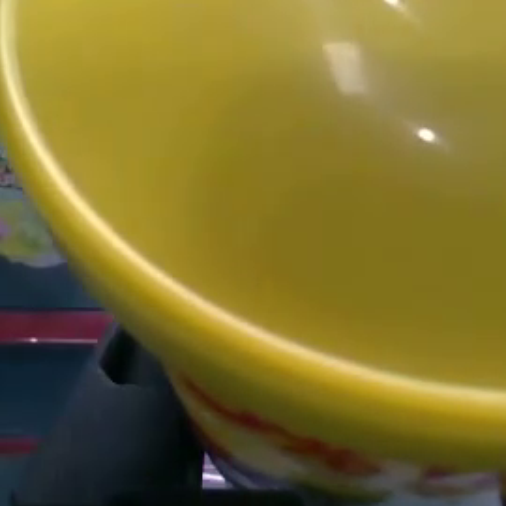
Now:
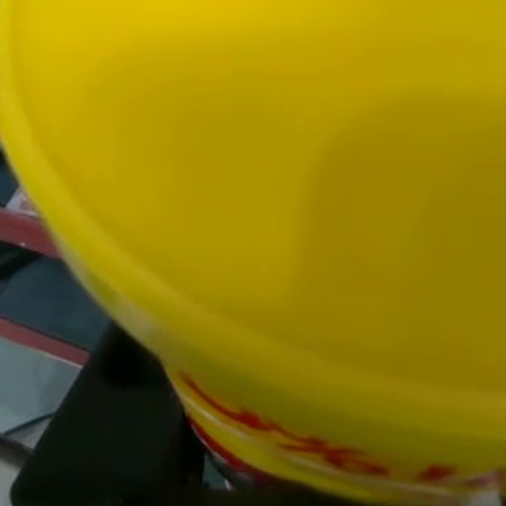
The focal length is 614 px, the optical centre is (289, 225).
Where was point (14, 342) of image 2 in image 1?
out of view
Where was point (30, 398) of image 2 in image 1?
out of view
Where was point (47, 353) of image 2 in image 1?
out of view
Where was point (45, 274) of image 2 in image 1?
out of view
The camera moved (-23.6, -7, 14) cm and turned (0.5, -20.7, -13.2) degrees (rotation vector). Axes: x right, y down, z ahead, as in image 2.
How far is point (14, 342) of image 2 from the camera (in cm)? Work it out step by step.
Match in image 1: out of view, so can't triangulate
Depth by eye ≈ 115.8 cm
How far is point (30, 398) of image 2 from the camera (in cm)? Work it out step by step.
Match in image 1: out of view, so can't triangulate
Depth by eye ≈ 112.2 cm
